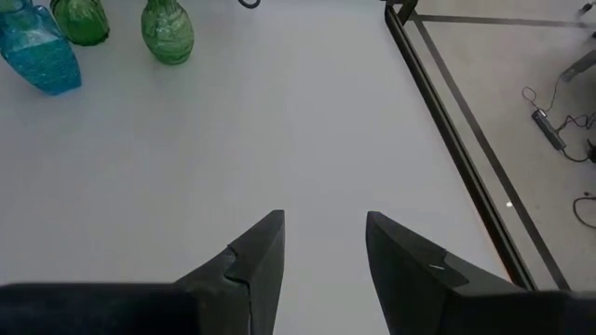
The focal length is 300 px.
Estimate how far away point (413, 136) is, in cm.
53.8
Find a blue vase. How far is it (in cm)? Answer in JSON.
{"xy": [35, 50], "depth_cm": 35.4}
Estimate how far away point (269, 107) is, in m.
0.494
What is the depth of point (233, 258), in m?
0.068
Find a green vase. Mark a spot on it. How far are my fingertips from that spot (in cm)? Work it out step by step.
Where the fingertips would meet: at (328, 220), depth ≈ 10.9 cm
Green vase: at (166, 26), depth ≈ 43.0 cm
Forward = object depth − fingertip depth = 43.0 − 10.9 = 32.1 cm
Right of the fingertips ≈ -20.3 cm
Down from the fingertips ≈ -22.4 cm
Distance = √(forward² + right² + down²) = √(32.1² + (-20.3)² + (-22.4)²) = 44.1 cm
